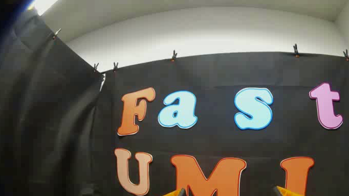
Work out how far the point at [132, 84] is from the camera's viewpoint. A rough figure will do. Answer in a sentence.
It's 1207mm away.
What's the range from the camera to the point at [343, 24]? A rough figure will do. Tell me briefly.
Close to 1444mm.
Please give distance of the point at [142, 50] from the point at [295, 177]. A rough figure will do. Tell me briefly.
Estimated: 2397mm.
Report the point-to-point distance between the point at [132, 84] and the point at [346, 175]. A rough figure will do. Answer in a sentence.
It comes to 1442mm.
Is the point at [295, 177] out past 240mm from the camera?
yes
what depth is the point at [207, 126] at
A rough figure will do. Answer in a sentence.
It's about 786mm away.
